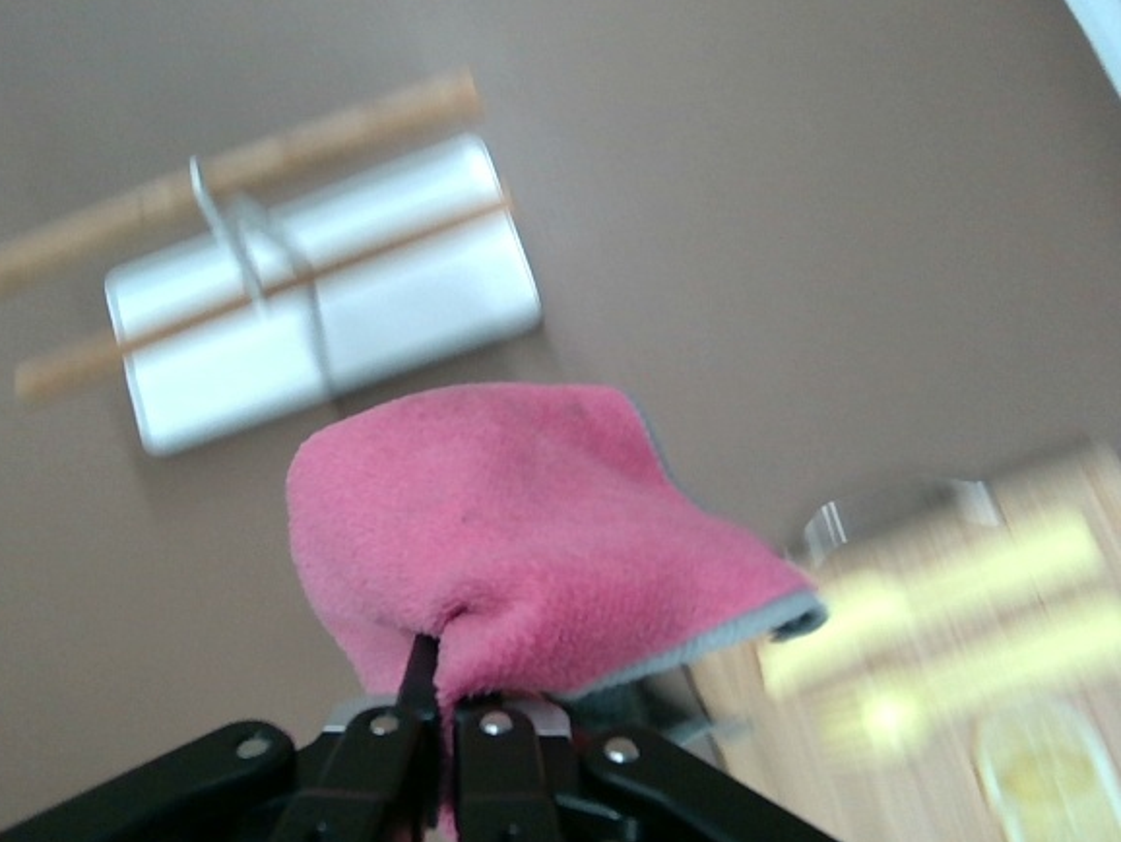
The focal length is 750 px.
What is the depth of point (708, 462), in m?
0.407
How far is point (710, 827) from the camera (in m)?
0.095
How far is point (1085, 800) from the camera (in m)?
0.362
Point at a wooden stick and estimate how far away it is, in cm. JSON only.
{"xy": [161, 204], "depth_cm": 30.8}
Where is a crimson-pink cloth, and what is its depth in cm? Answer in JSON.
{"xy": [507, 520], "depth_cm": 14.3}
